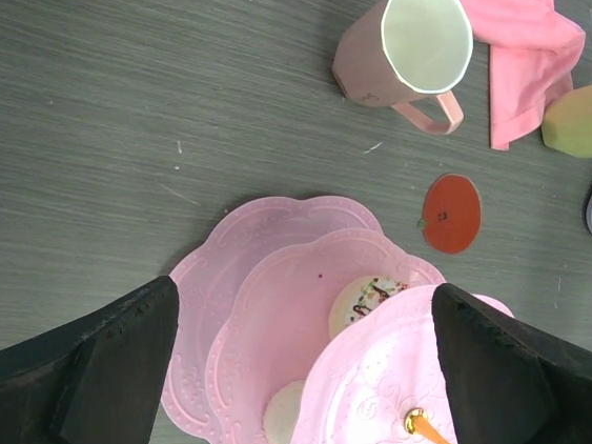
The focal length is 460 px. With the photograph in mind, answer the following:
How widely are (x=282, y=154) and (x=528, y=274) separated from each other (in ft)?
1.107

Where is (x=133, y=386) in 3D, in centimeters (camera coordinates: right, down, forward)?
(-4.0, 4.0, 11.0)

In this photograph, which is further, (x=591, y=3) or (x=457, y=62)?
(x=591, y=3)

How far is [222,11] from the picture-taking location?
1.303 ft

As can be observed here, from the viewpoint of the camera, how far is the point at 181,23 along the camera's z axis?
386 millimetres

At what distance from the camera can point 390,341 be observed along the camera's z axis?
0.741 ft

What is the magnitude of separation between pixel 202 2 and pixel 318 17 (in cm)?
10.6

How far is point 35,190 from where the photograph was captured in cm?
35.8

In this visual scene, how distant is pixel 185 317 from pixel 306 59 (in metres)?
0.257

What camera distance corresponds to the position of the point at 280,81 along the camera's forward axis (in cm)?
41.8

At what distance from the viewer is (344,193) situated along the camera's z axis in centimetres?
44.7

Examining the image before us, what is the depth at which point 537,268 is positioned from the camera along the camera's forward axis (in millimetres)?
540

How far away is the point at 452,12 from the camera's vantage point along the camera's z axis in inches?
13.74

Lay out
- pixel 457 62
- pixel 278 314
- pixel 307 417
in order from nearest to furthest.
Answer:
pixel 307 417, pixel 278 314, pixel 457 62

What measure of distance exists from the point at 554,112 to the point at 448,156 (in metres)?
0.138

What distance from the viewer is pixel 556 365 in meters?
0.076

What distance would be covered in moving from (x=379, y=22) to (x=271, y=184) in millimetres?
166

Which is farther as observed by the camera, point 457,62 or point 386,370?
point 457,62

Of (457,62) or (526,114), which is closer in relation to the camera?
(457,62)

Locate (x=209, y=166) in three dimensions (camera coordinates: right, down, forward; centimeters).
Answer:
(-7.5, -4.8, 40.1)

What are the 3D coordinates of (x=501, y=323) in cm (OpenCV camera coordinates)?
(4.7, 2.3, 10.1)

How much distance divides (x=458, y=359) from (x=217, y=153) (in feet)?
1.053

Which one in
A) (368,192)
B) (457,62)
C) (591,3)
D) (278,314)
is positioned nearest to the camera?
(278,314)
